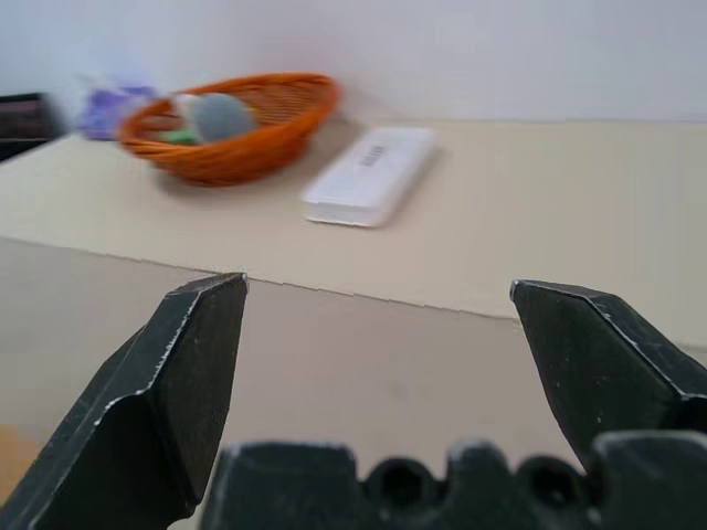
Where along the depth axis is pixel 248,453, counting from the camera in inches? ~1.9 inches
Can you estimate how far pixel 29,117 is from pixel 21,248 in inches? ~25.0 inches
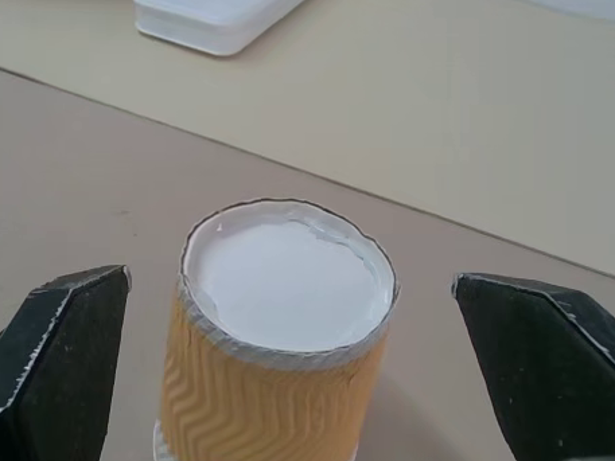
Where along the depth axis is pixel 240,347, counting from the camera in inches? ~4.3 inches
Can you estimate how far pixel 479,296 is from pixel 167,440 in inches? ~3.3 inches
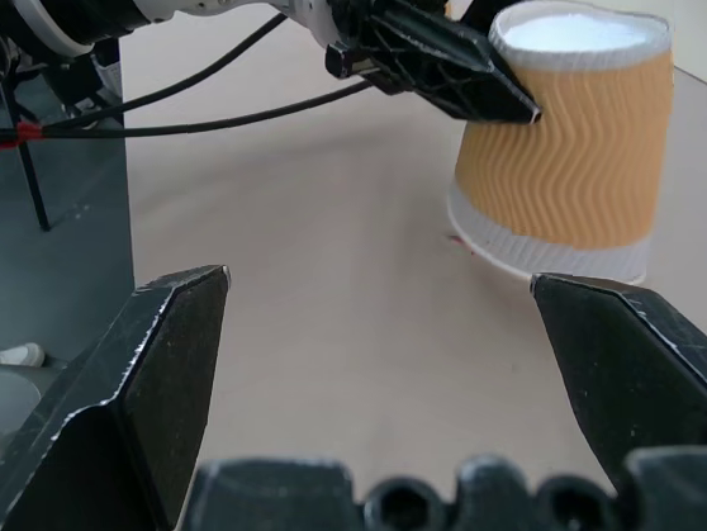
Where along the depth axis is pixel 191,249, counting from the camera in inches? ~11.0 inches
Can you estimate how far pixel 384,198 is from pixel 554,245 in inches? ~4.9 inches
